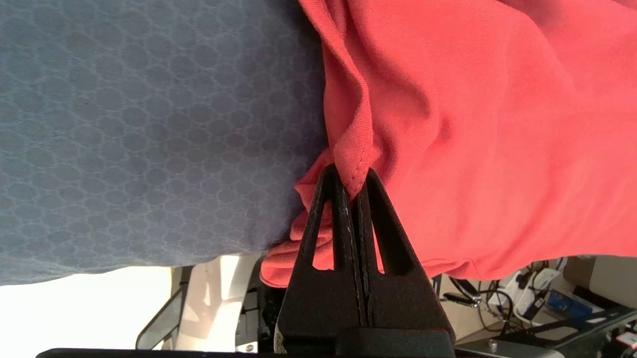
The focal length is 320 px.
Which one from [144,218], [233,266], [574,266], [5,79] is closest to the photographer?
[5,79]

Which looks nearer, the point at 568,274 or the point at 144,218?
the point at 144,218

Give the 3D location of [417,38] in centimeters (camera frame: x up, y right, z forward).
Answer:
(5.5, 3.6, 11.9)

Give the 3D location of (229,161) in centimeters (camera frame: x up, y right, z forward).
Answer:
(0.9, -3.4, 12.1)

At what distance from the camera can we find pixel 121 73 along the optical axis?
0.303 feet

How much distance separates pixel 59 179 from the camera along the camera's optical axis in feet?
0.337

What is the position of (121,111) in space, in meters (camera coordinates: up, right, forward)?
(0.023, -0.061, 0.097)

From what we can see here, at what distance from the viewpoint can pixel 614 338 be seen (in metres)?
0.450

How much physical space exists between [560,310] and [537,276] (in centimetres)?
19.1

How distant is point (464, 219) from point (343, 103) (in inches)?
4.75

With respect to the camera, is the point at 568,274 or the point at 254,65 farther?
the point at 568,274

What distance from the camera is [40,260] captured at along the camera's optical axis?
0.123m

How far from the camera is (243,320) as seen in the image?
530 mm

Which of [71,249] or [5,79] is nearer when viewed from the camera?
[5,79]

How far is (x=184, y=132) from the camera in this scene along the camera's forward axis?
0.108 meters

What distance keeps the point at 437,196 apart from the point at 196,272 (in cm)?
40.3

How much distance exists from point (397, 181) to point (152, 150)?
0.096m

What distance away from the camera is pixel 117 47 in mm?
89

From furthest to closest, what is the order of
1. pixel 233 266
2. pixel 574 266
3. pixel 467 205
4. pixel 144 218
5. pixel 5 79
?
1. pixel 574 266
2. pixel 233 266
3. pixel 467 205
4. pixel 144 218
5. pixel 5 79

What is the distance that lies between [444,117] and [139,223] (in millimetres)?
133

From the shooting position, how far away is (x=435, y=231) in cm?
19.4

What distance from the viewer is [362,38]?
111 millimetres
